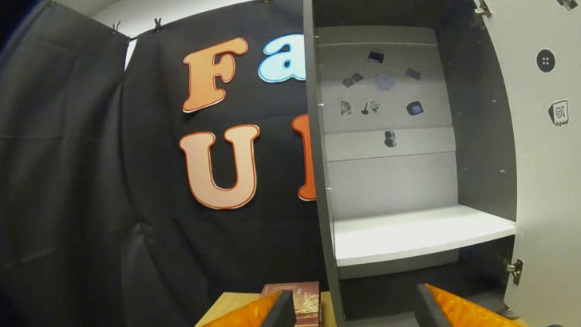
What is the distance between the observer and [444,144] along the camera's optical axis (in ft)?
2.15

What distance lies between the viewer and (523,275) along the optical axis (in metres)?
0.29

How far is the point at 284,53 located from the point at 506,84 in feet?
2.67

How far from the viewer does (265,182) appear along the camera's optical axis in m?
0.92

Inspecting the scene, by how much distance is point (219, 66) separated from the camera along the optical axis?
3.219 feet

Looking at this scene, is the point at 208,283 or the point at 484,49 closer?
the point at 484,49

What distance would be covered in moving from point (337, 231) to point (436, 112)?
493 mm

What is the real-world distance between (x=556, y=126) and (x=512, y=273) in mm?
345

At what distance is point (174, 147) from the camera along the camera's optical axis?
3.242 ft

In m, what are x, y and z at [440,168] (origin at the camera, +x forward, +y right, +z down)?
(0.657, 0.431, 0.013)

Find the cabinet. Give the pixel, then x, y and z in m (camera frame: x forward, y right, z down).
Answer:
(398, 150), at (0.680, 0.300, -0.045)

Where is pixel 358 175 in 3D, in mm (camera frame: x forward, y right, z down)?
(697, 188, 36)

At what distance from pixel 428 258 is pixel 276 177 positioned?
589mm

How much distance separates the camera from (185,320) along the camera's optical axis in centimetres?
90.7

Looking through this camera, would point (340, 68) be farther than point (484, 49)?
Yes

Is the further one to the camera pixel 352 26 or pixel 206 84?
pixel 206 84

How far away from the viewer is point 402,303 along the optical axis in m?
0.48

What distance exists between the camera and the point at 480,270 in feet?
1.55
